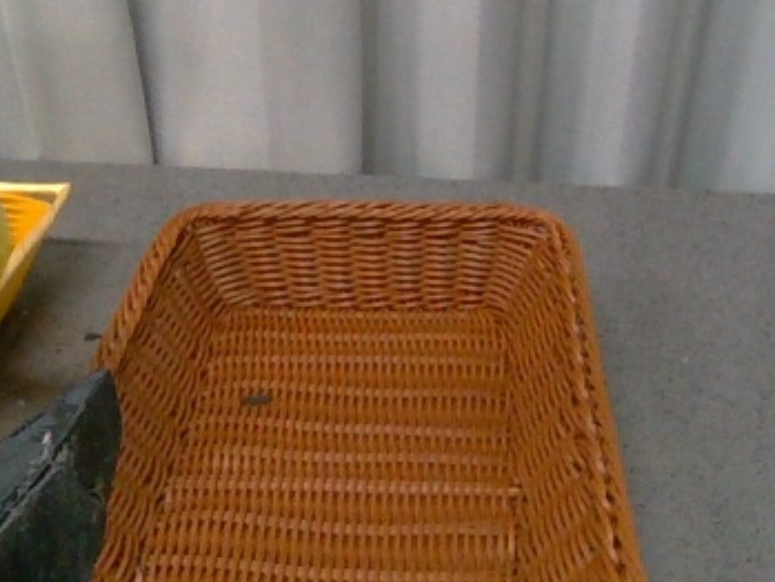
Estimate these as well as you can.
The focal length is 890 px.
The distance separating the brown basket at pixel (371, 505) from the fingertips is 33.6 cm.
